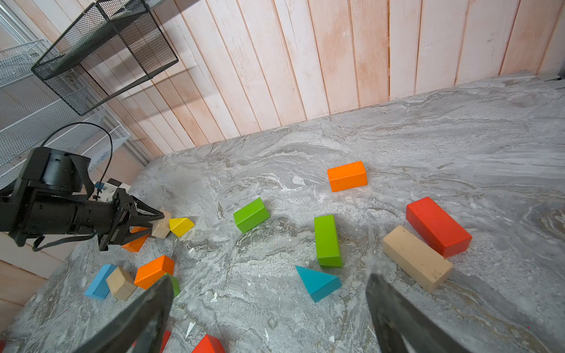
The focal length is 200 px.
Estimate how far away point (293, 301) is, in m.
0.264
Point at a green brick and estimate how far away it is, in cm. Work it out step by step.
Location: (328, 254)
Endpoints: (315, 244), (337, 240)
Apparent span = sqrt((337 - 315)^2 + (244 - 240)^2) = 22 px
Physical span: about 3.0 cm
Depth = focal length * physical span / apparent span = 200 * 3.0 / 22 = 27.3 cm
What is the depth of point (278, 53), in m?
0.476
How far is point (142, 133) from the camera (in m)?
0.825
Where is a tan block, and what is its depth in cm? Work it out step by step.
Location: (426, 266)
Endpoints: (404, 270), (427, 245)
Apparent span = sqrt((427 - 404)^2 + (270 - 245)^2) = 34 px
Physical span: about 3.7 cm
Depth = focal length * physical span / apparent span = 200 * 3.7 / 34 = 21.8 cm
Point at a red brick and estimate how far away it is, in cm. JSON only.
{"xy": [446, 237], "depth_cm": 21.6}
